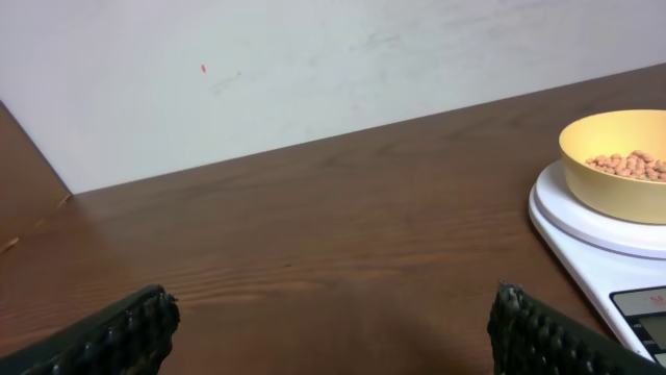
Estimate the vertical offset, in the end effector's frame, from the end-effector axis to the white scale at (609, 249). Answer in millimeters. For the arm to point straight at the white scale at (609, 249), its up/down shift in gripper coordinates is 81 mm down.
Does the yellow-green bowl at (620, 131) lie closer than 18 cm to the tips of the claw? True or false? False.
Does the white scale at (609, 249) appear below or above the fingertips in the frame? The white scale at (609, 249) appears above the fingertips in the frame.
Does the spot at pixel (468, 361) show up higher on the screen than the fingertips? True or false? False.
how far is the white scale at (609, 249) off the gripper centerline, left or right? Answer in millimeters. The lateral offset of the white scale at (609, 249) from the gripper fingertips is 208 mm right.
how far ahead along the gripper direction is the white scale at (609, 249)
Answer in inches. Along the gripper's pointing direction, the white scale at (609, 249) lies ahead of the fingertips by 5.4 in.
